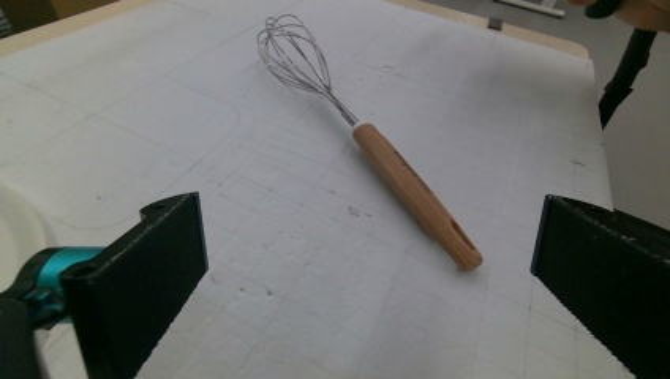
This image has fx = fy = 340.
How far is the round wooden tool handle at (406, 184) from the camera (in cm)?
22.6
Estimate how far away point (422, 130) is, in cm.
29.1
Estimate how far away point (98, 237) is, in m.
0.19
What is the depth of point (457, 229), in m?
0.20
